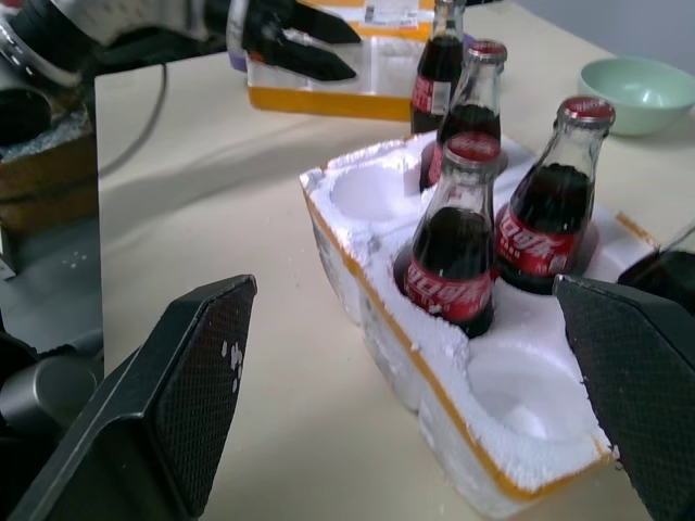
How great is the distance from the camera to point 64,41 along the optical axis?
329 millimetres

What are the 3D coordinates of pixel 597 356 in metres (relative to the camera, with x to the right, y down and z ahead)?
(0.051, 0.019, 0.084)

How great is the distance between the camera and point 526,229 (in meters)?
0.253

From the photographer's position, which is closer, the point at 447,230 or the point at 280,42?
the point at 447,230

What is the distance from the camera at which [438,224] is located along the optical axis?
221mm

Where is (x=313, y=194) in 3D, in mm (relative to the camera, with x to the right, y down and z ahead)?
(-21, -48, 311)

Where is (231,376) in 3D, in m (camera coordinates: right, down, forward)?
(-0.021, 0.022, 0.082)

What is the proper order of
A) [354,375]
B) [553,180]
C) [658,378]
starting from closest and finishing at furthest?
[658,378] < [553,180] < [354,375]

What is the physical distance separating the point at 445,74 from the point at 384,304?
28.0cm

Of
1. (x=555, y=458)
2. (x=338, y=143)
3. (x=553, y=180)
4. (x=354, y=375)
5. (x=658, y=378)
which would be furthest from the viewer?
(x=338, y=143)

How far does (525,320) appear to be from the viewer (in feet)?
0.864

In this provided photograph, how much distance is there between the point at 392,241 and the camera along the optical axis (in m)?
0.280

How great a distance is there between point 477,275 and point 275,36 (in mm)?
239

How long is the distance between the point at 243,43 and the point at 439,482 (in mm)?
344

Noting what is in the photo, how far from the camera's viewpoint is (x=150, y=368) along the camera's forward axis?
6.2 centimetres

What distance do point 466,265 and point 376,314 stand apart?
66 millimetres

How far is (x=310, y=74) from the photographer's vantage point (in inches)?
13.79

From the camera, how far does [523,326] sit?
261 millimetres

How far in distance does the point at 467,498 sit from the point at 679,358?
21.8 cm

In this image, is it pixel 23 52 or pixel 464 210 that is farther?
pixel 23 52

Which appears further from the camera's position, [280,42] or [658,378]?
[280,42]

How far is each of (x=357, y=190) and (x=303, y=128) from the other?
273 millimetres

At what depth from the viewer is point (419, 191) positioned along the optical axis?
0.334m
